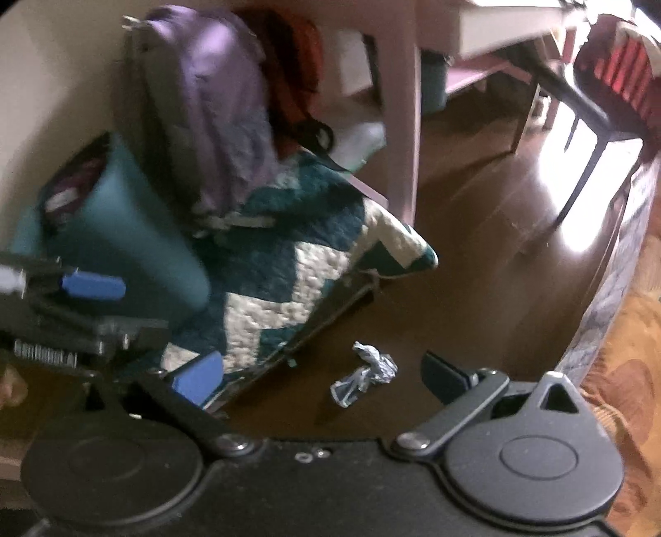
excess range of the surface at column 433, row 83 relative to the surface at column 157, row 244 (inches): 13.9
Euclidean distance the surface at column 462, row 412 to the surface at column 236, row 196 (inches): 21.2
measured depth of the surface at column 551, row 100 (inches): 35.9
the surface at column 551, row 100 / the surface at column 433, row 83 distance (inches): 30.8
the surface at column 236, row 196 minus the surface at column 131, row 177 depth (inches): 9.0
